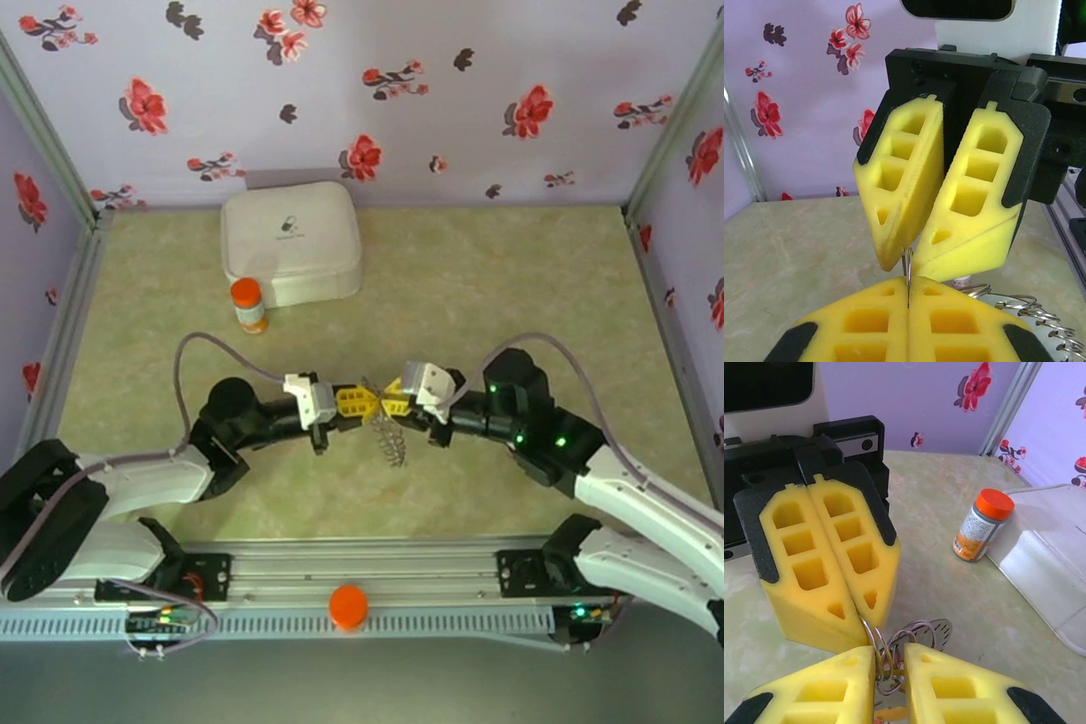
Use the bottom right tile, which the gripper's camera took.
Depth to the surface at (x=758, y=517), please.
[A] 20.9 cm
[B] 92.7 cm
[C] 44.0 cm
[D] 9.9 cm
D
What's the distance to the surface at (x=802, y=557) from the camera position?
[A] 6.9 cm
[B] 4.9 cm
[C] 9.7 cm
C
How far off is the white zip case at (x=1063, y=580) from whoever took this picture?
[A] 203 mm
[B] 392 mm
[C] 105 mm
B
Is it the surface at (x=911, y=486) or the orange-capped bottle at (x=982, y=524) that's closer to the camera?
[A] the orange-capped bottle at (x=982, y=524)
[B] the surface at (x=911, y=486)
A
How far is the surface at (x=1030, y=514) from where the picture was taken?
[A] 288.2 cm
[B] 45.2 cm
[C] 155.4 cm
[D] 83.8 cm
B
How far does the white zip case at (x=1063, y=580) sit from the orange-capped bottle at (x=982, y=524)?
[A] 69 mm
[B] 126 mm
B
